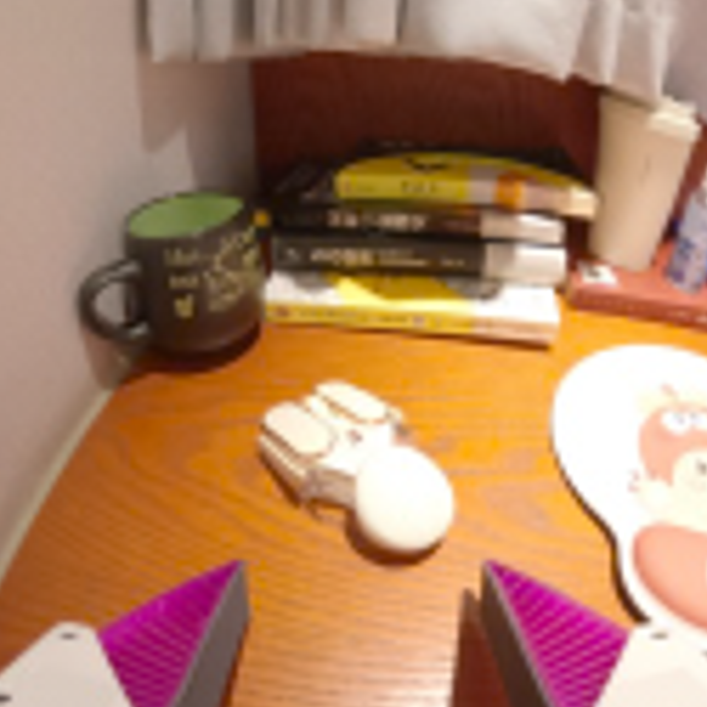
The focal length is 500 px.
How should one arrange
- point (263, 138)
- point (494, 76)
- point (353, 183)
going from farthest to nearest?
point (263, 138), point (494, 76), point (353, 183)

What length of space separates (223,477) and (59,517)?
0.097 m

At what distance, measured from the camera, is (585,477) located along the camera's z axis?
0.790 ft

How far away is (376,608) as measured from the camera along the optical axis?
0.193 m

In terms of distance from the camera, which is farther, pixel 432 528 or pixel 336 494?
pixel 336 494

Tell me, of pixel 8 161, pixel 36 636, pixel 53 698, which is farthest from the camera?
pixel 8 161

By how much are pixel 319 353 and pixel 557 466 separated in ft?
0.559

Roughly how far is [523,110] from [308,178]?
228mm

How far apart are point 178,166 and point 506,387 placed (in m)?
0.298

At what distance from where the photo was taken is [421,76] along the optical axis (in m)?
0.436

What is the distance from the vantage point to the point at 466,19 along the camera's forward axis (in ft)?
0.700

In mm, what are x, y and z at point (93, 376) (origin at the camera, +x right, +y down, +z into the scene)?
(-167, 13, 286)

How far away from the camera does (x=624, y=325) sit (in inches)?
14.38

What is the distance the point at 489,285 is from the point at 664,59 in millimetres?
221

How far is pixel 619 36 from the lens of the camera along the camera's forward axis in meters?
0.240

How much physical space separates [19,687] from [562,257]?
1.236 feet

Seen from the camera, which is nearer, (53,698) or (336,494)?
(53,698)

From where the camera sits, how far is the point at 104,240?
0.283 m

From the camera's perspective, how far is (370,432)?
0.776 feet

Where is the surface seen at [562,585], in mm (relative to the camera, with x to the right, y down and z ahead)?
(97, 106, 196)

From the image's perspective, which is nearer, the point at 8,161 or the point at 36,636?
the point at 36,636

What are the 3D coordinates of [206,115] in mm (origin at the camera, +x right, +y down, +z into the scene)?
(-130, -212, 389)

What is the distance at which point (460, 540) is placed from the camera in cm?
22.0
